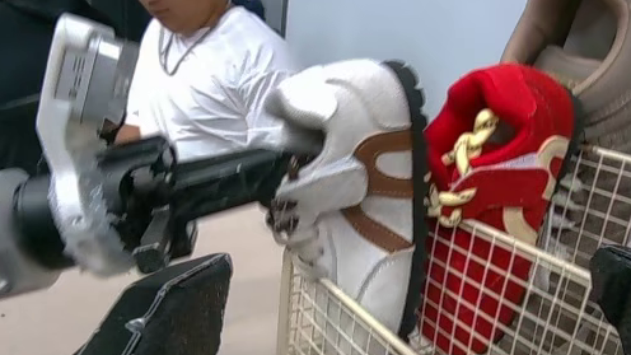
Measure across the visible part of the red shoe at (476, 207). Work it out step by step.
Physical size: about 15.4 cm
Edge pixels: (428, 338), (528, 67)
Apparent size = sqrt((528 - 428)^2 + (338 - 67)^2) = 289 px
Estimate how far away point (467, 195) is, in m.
0.231
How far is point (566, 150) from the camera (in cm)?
25.2
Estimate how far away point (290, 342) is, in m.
0.300
